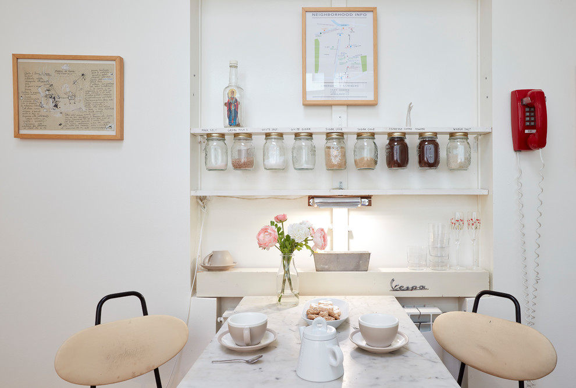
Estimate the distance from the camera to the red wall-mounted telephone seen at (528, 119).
1.60m
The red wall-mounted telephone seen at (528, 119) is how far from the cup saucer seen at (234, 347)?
1.26m
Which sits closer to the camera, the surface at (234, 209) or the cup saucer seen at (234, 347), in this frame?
the cup saucer seen at (234, 347)
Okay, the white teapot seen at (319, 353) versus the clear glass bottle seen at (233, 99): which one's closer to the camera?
the white teapot
